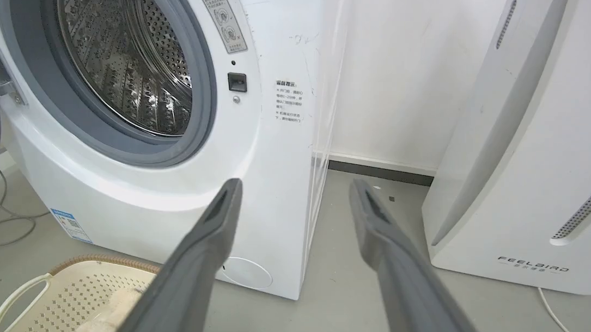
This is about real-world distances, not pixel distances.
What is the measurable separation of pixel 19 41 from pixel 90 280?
0.434 m

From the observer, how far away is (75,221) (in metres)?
0.596

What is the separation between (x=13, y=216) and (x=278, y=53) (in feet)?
3.268

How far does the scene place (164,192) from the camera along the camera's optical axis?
47.8 cm

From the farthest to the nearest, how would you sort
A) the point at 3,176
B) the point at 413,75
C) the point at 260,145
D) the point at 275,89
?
1. the point at 3,176
2. the point at 413,75
3. the point at 260,145
4. the point at 275,89

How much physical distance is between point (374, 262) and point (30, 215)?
3.515ft

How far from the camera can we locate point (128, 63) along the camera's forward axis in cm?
58.5

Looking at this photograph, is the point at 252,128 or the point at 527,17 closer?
the point at 252,128

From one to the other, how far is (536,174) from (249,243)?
50.2 centimetres

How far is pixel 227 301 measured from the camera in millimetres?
585

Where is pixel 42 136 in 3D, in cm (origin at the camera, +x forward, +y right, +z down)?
(46.8, -46.5, -5.5)

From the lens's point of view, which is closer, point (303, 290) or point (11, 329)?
point (11, 329)

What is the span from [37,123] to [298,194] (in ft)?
1.594

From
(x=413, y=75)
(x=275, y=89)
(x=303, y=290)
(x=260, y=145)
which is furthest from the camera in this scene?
(x=413, y=75)

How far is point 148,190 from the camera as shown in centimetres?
48.7

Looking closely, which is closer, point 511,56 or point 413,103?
point 511,56

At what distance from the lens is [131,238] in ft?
1.886

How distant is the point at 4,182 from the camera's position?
86.2cm

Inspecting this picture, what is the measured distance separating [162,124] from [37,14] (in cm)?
29.9

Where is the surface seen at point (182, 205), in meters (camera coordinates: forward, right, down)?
(0.466, -0.200, 0.070)

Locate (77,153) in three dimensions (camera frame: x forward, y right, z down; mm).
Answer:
(477, -404, -24)

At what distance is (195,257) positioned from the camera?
0.072 meters

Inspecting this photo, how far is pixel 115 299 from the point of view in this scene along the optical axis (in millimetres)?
501
